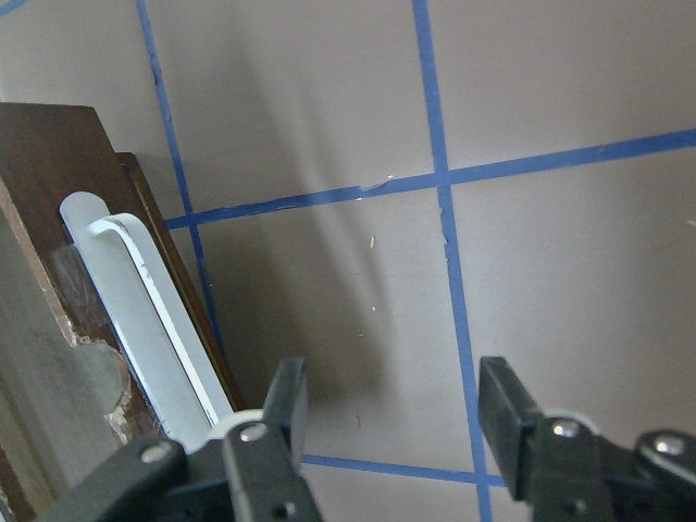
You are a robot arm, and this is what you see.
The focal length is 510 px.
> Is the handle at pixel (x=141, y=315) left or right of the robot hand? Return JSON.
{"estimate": "left"}
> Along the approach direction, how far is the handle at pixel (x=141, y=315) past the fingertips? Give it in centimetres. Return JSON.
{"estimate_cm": 12.7}
